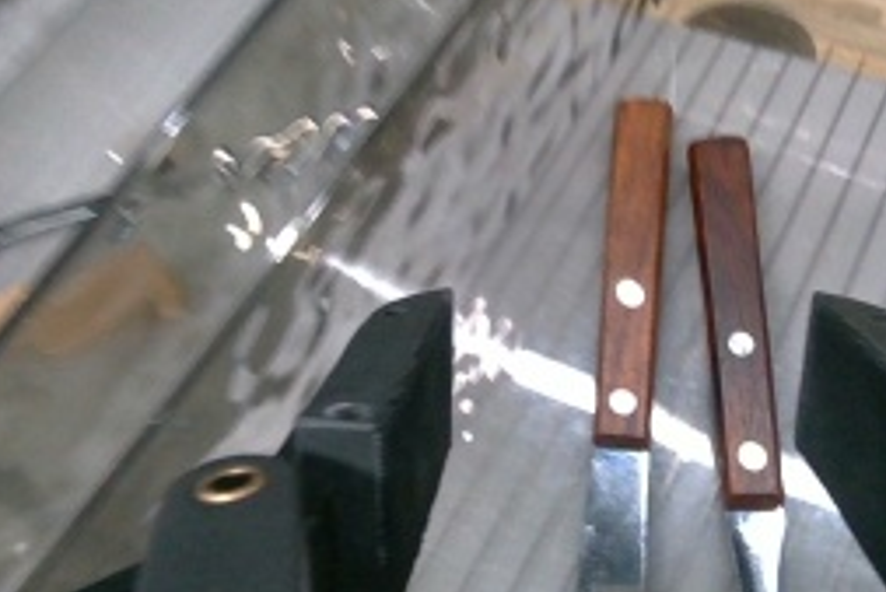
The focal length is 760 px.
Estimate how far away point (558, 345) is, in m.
0.194
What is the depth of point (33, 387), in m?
0.134
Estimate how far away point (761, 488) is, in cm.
16.6
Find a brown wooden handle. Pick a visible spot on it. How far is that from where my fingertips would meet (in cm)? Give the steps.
Where the fingertips would meet: at (612, 335), depth ≈ 11.2 cm
Brown wooden handle: at (747, 446), depth ≈ 17.0 cm
Ahead = object depth − fingertip depth = 17.0 − 11.2 = 5.8 cm
Right of the fingertips ≈ 3.5 cm
Down from the fingertips ≈ 2.8 cm
Total distance = √(ahead² + right² + down²) = √(5.8² + 3.5² + 2.8²) = 7.3 cm
